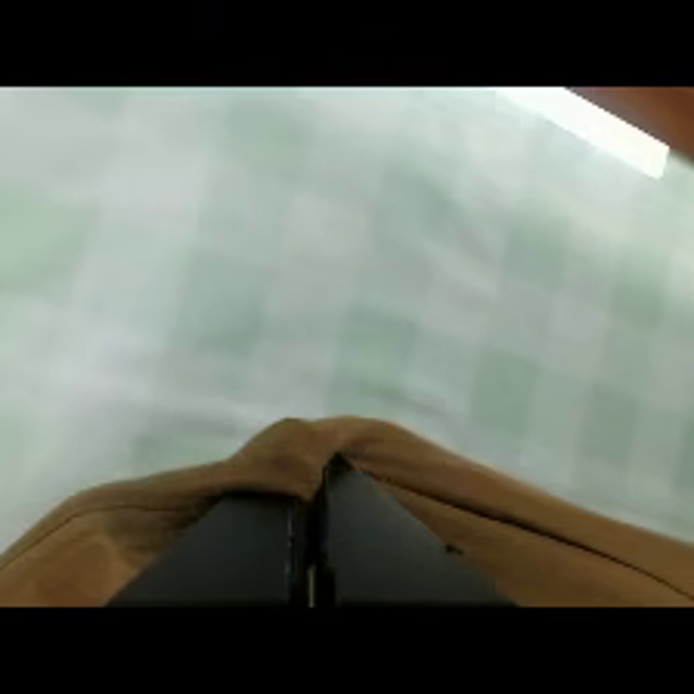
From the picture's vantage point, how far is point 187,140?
0.29m

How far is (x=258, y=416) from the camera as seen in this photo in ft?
0.99
